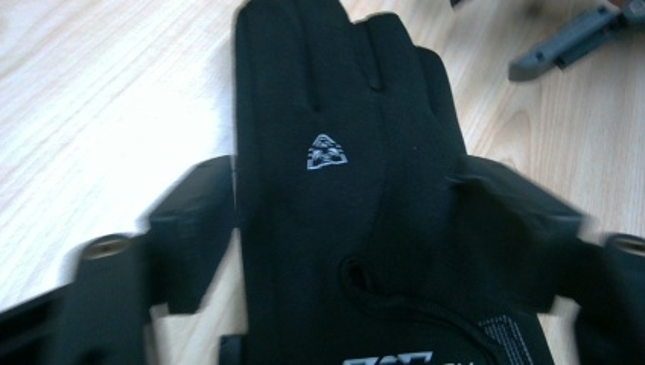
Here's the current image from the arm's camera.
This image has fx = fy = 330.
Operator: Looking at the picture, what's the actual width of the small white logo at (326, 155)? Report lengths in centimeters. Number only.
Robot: 1.3
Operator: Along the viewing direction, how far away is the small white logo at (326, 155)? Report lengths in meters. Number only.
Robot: 0.131
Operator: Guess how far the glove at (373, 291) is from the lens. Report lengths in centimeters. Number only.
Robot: 10.7
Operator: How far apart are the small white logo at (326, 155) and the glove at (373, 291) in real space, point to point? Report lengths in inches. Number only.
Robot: 2.1
